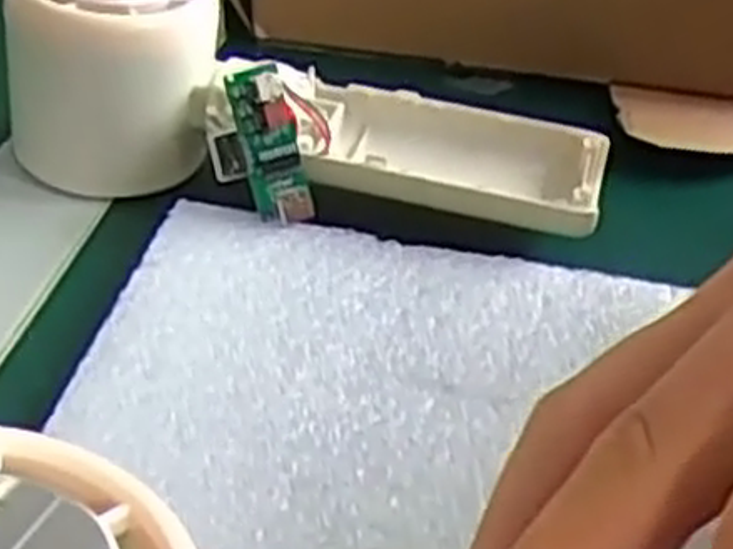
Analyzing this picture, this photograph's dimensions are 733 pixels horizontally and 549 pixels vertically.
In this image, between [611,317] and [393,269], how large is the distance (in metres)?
0.054

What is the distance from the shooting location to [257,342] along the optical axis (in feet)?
0.917

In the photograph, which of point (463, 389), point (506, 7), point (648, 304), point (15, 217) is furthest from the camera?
point (506, 7)

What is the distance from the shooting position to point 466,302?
0.299m

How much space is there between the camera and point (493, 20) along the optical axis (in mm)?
525

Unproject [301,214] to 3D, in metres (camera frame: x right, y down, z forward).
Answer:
(-0.017, -0.015, 0.318)

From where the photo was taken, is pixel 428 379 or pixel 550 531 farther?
pixel 428 379

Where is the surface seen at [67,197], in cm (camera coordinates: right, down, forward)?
(-8.2, -2.1, 34.0)

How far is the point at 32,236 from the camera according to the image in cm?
33.2

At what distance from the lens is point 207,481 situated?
0.803 ft

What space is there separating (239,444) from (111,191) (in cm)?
11.3

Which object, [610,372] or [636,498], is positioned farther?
[610,372]

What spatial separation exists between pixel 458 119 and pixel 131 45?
9.5 centimetres

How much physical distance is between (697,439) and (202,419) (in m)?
0.118

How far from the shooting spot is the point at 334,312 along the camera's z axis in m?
0.291

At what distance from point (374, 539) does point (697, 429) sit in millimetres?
84

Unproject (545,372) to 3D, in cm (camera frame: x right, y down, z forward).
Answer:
(4.0, 2.2, 28.0)

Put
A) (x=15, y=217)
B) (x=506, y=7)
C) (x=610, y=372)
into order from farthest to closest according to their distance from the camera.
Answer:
(x=506, y=7)
(x=15, y=217)
(x=610, y=372)

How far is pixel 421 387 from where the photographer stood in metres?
0.275

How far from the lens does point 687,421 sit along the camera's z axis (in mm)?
173

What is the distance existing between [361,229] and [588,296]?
0.197 ft

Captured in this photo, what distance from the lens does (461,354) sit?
28.3 centimetres

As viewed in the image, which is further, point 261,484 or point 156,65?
point 156,65
